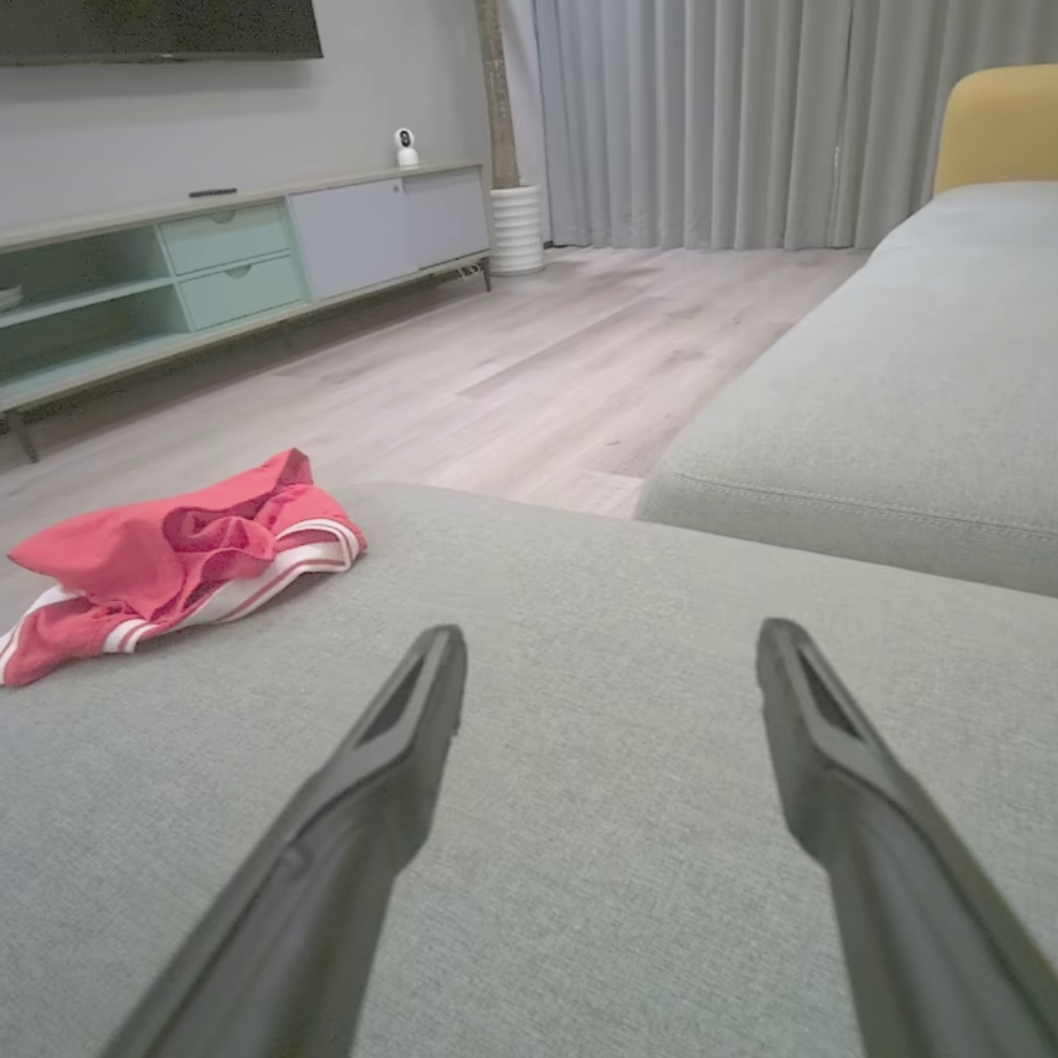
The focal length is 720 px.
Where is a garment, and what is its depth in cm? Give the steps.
Position in the image: (175, 565)
Endpoints: (28, 608), (342, 509)
Span in the image = sqrt((342 - 28)**2 + (608 - 509)**2) = 329 px
Physical span ~ 21.4 cm
Depth = focal length * physical span / span in the image = 720 * 21.4 / 329 = 46.8 cm
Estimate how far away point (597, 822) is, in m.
0.278
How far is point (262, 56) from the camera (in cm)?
232.4
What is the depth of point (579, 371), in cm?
209.2
